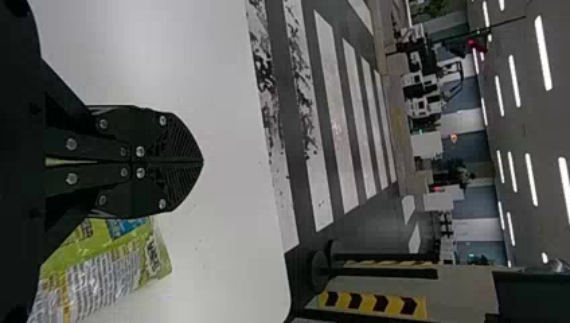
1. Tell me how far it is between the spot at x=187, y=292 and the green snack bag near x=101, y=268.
I get 0.163 meters.
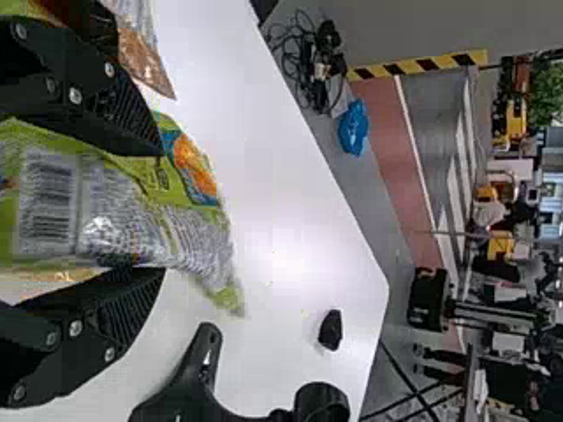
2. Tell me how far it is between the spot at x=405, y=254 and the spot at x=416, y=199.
I get 0.654 meters.
